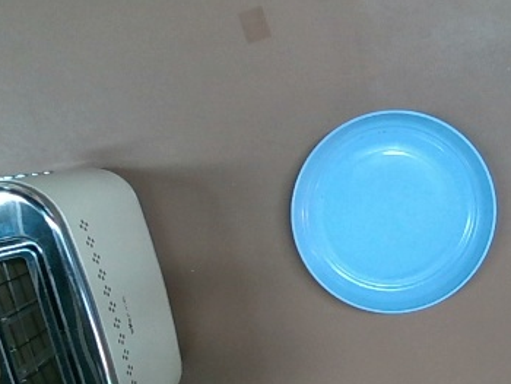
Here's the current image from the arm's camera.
If this photo were printed as a transparency, would the toaster appear on the right or left when viewed face-down?
[A] left
[B] right
-> B
Hit the toaster from its right side, as seen in the image: would it move toward the picture's middle?
[A] no
[B] yes
-> A
